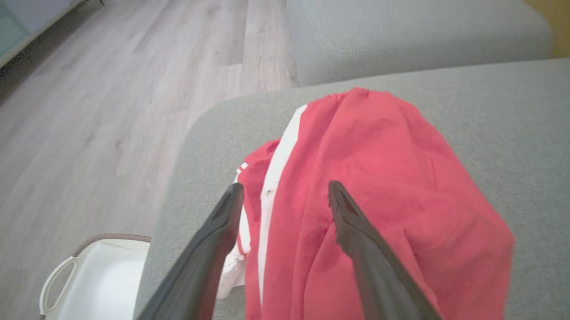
### How distant is point (472, 254) from point (84, 294) (centimeters)?
67 cm

### how far is it point (50, 47) to point (163, 156)
Give it in centimeters.
184 cm

### Does point (69, 110) appear closer to the camera than point (50, 47) in this picture?
yep

### Point (142, 287) nearer to the lens than point (163, 156)?
yep

### How far away does point (84, 294) sit from the point where this was shot (centimeters)?
45 cm

### Next: depth of point (215, 134) minus depth of point (472, 254). Give it in centimeters.
22 cm

### How far apart, point to point, are point (142, 287) and point (215, 134) (centimeters)?
21 cm

